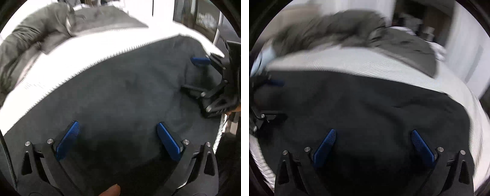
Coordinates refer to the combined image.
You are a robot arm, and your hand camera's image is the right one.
Would you say the spot at pixel [437, 165] or the bed near [349, 59] is farther from the camera? Measured from the camera, the farther of the spot at pixel [437, 165] and the bed near [349, 59] is the bed near [349, 59].
Estimate how far from the lens the spot at pixel [433, 55] is. Give it in centimetres. The distance from the camera to the spot at pixel [433, 55] is 57.5 centimetres.
As seen in the photo, which lies farther from the camera: the spot at pixel [353, 39] or the spot at pixel [418, 78]? Of the spot at pixel [353, 39] and the spot at pixel [418, 78], the more remote from the camera is the spot at pixel [353, 39].
What's the distance to the spot at pixel [327, 126] from the camera position? Give it in centimetres. In this image, the depth of the spot at pixel [327, 126] is roughly 11.8 centimetres.
Could you tell me how far apart the bed near [349, 59] and the spot at pixel [353, 39] really are? Give it in centimetres. The Euclidean distance from the bed near [349, 59] to the spot at pixel [353, 39] measures 29.4 centimetres.
